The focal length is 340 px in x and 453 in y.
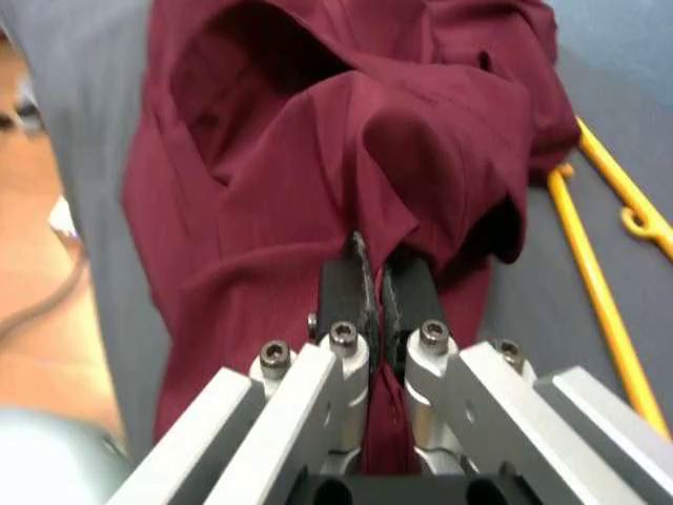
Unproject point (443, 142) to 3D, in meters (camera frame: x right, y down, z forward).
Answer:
(0.040, -0.031, 0.124)

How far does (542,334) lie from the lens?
8.15 inches

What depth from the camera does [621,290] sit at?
230 millimetres

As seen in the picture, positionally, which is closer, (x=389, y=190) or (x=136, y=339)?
(x=389, y=190)

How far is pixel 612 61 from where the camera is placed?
43.9 centimetres

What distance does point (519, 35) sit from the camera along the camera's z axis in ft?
0.831

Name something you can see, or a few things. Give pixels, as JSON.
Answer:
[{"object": "hanger", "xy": [594, 264]}, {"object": "garment", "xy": [348, 138]}]

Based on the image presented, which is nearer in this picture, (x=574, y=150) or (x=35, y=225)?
(x=574, y=150)

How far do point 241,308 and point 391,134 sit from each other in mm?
94

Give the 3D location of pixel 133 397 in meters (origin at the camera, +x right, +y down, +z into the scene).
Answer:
(-0.112, 0.060, 0.190)

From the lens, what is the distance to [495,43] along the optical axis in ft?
0.832

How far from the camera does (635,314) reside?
0.729 feet

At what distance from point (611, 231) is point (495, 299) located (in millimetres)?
120

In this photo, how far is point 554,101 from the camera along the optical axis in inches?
9.69

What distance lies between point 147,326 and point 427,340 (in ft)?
0.577

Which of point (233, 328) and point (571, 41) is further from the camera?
point (571, 41)

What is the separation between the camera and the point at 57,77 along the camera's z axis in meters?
0.331

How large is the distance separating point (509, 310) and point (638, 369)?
0.226 ft
